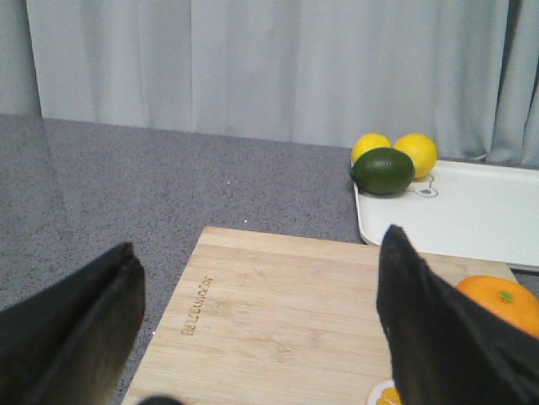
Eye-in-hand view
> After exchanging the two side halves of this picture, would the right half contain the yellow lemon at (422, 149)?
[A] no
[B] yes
[A] no
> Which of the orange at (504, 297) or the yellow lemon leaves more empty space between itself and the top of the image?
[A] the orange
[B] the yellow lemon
[A] the orange
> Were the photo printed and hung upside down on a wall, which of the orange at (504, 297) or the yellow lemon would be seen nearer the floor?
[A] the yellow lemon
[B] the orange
[A] the yellow lemon
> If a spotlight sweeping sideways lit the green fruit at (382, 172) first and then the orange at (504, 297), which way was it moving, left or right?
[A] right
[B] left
[A] right
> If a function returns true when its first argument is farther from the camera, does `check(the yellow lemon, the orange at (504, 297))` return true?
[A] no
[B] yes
[B] yes
